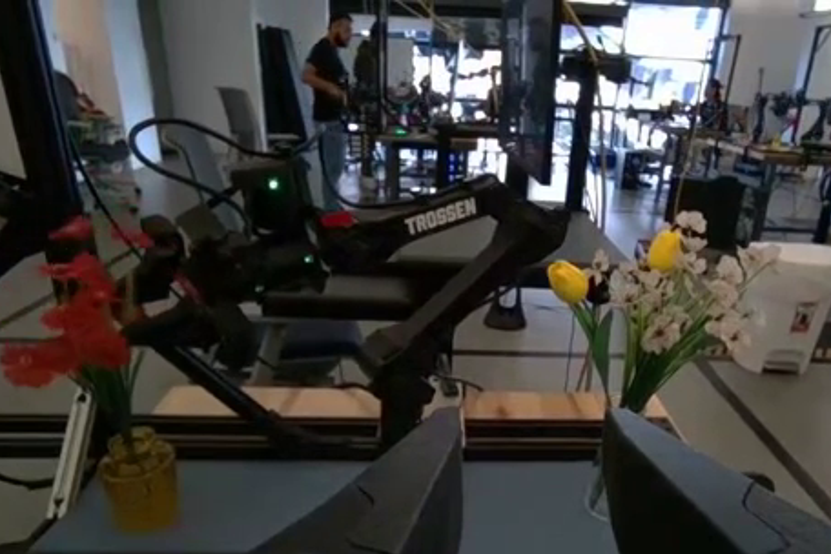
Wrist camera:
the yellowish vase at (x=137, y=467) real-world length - 0.109 meters
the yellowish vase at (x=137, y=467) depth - 0.611 meters
